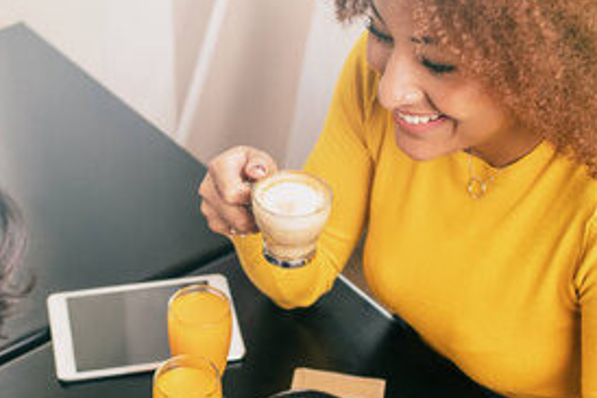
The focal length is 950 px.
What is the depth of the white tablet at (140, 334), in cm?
127.4
